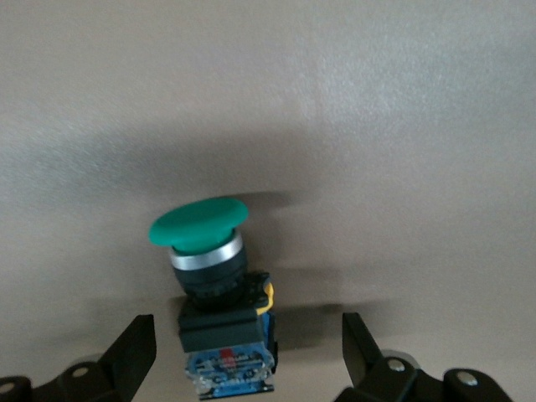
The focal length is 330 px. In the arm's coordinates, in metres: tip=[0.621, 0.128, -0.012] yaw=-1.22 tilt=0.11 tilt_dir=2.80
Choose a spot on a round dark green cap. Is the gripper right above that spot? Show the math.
Round dark green cap: pixel (199, 226)
Going straight down, the gripper lands at: (248, 320)
Offset right in the picture: about -0.013 m
Offset up in the picture: about 0.058 m
Picture right, in the arm's axes = (cos(yaw), sin(yaw)) = (cos(-1.22), sin(-1.22)) = (0.344, -0.939)
Picture up, in the arm's axes = (-sin(yaw), cos(yaw)) = (0.939, 0.344)
Move = offset right * picture right + offset up * picture up = -0.013 * (0.344, -0.939) + 0.058 * (0.939, 0.344) = (0.050, 0.032) m
New position = tip + move = (0.621, 0.128) + (0.050, 0.032) = (0.671, 0.160) m
Length of the move = sqrt(0.050^2 + 0.032^2) = 0.059 m
Lined up (within 0.02 m)? 0.059 >= 0.02, so no
